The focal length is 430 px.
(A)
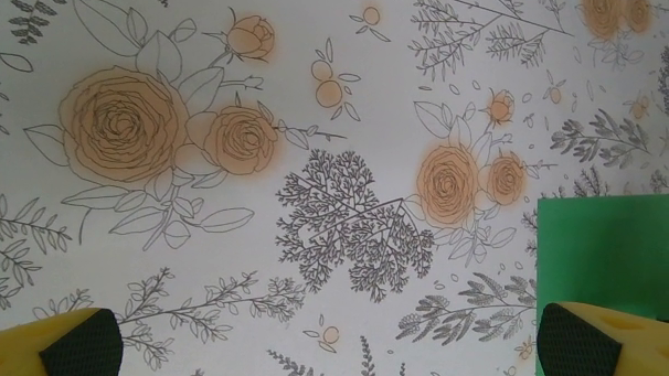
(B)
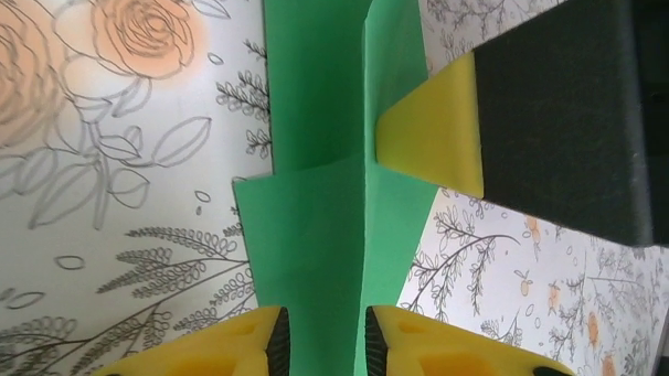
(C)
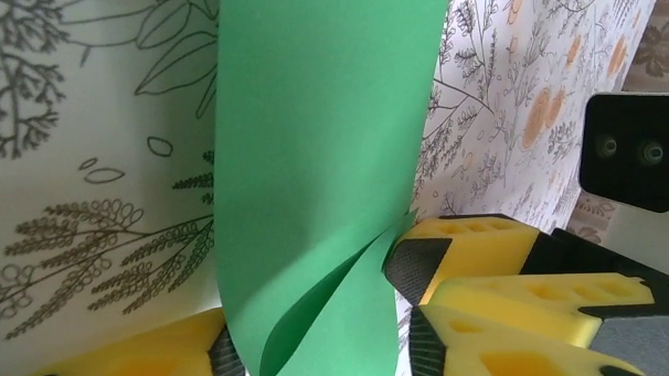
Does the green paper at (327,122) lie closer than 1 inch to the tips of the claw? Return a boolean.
false
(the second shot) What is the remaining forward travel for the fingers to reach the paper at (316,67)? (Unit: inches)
Around 3.1 inches to go.
